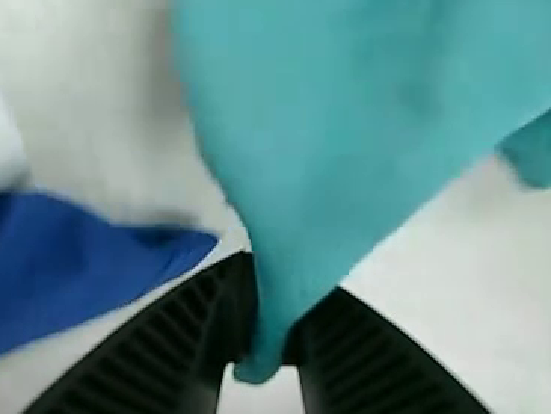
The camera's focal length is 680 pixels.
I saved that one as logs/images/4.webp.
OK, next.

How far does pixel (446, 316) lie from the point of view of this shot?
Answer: Along the camera's viewing axis, pixel (446, 316) is 20.8 centimetres out.
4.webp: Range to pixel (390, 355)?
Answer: Pixel (390, 355) sits 10.4 centimetres from the camera.
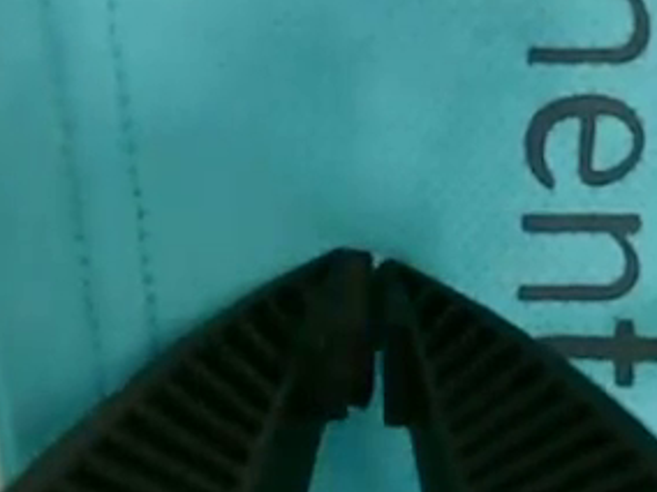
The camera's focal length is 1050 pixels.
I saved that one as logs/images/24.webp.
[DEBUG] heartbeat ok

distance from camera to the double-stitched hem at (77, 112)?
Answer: The image puts the double-stitched hem at (77, 112) at a depth of 12.2 centimetres.
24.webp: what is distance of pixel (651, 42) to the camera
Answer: The camera sees pixel (651, 42) at a depth of 11.8 centimetres.
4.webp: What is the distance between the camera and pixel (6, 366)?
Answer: The range from the camera to pixel (6, 366) is 22.8 centimetres.
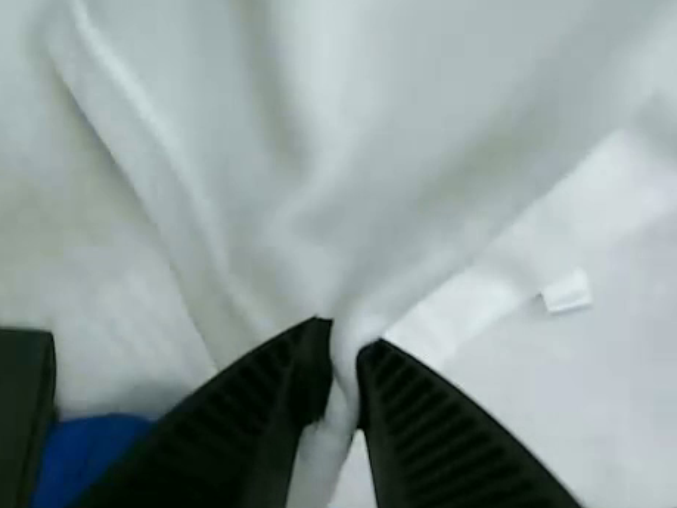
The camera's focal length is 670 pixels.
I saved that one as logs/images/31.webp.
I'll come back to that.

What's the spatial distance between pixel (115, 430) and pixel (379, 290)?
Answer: Going straight from pixel (115, 430) to pixel (379, 290) covers 11.7 centimetres.
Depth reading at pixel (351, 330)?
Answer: The distance from the camera to pixel (351, 330) comes out to 13.8 centimetres.
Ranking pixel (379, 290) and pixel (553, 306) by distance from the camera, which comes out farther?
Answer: Between pixel (379, 290) and pixel (553, 306), the more distant from the lens is pixel (553, 306).
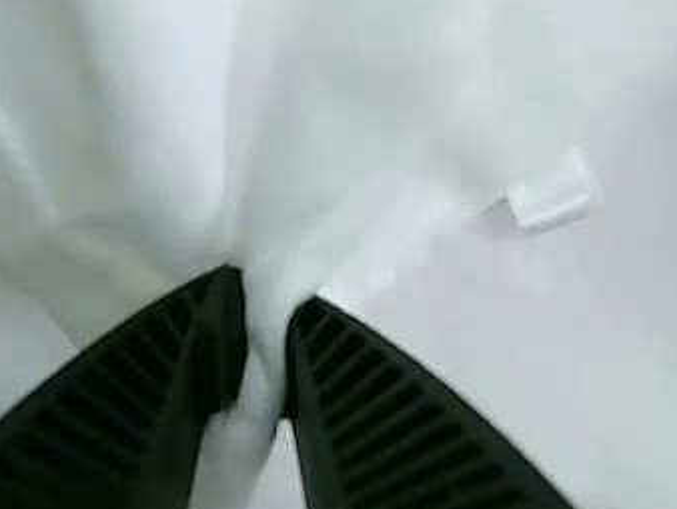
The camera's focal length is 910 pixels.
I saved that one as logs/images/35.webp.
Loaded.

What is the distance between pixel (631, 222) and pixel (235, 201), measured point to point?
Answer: The actual distance between pixel (631, 222) and pixel (235, 201) is close to 7.0 centimetres.
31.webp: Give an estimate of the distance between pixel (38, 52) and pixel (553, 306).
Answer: A straight line from pixel (38, 52) to pixel (553, 306) would be 16.1 centimetres long.
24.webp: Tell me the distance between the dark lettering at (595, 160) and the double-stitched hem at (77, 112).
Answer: The straight-line distance between the dark lettering at (595, 160) and the double-stitched hem at (77, 112) is 6.1 centimetres.
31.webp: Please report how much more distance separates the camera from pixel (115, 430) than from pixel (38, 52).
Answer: How much farther pixel (115, 430) is than pixel (38, 52) from the camera: 3.6 centimetres.
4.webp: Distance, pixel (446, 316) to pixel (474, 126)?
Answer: Pixel (474, 126) lies at a distance from pixel (446, 316) of about 7.7 centimetres.
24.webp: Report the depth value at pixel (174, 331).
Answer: The depth of pixel (174, 331) is 13.1 centimetres.
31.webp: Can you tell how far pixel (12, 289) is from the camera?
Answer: The image puts pixel (12, 289) at a depth of 20.5 centimetres.
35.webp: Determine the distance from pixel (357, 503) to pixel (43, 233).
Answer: Pixel (357, 503) and pixel (43, 233) are 8.3 centimetres apart.
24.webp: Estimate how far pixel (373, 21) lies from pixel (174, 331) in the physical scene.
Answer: The estimated distance from pixel (373, 21) to pixel (174, 331) is 4.5 centimetres.
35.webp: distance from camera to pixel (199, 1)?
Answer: The image puts pixel (199, 1) at a depth of 13.5 centimetres.
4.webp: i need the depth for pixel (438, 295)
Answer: By my estimate, pixel (438, 295) is 20.6 centimetres from the camera.
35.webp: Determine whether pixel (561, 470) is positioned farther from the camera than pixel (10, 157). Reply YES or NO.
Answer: YES
